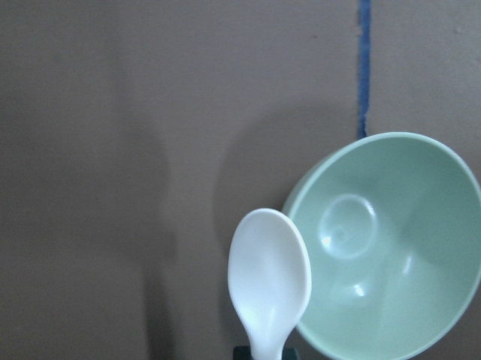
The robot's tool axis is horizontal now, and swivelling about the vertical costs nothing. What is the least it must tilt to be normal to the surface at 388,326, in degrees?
19
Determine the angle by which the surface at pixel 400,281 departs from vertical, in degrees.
44
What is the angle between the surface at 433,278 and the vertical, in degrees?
23
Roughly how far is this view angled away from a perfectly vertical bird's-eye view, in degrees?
13
